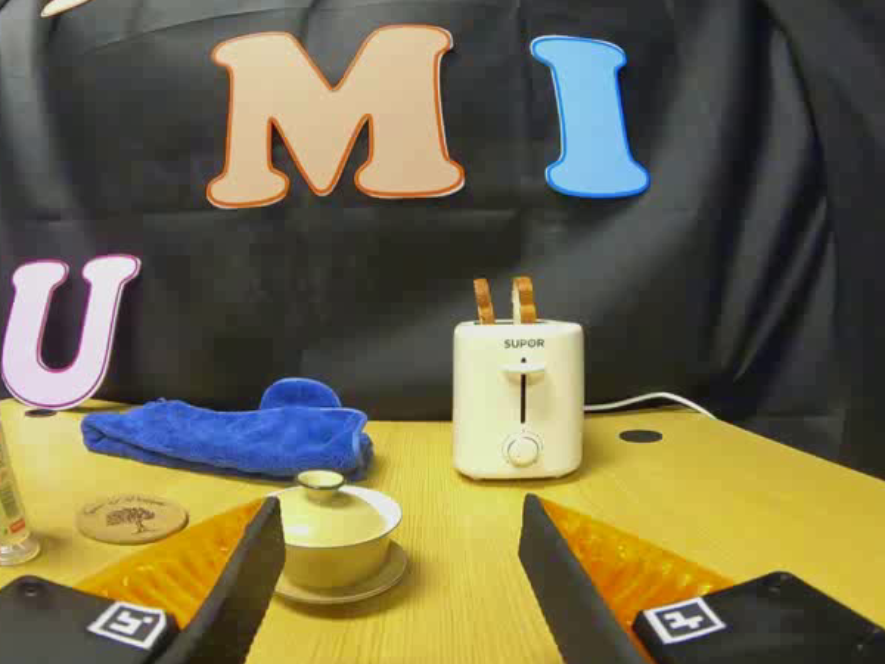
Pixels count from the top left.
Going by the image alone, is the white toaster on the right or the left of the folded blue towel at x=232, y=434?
right

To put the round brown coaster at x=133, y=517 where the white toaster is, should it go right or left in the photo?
right

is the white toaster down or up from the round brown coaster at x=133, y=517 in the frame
up

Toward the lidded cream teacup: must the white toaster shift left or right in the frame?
left

